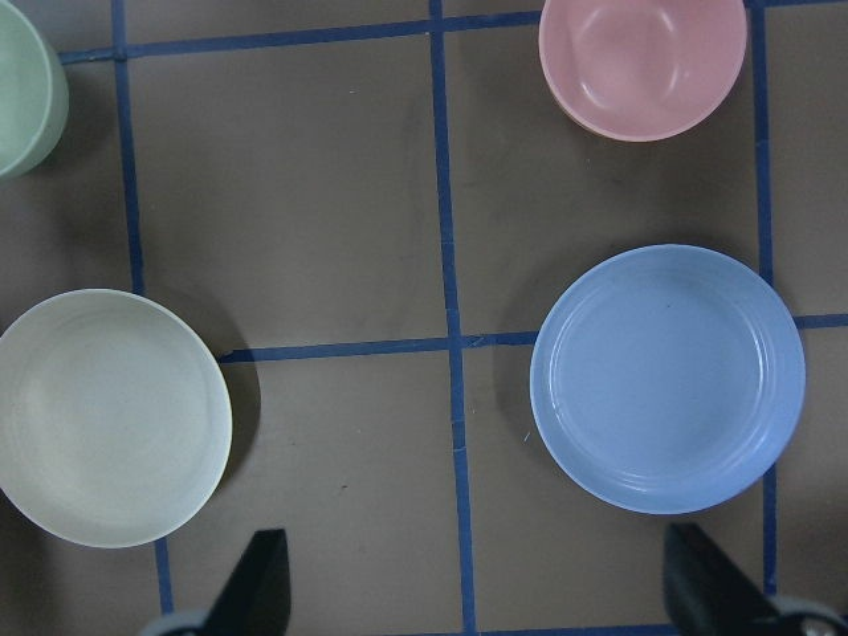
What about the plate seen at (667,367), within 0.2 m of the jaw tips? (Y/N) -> N
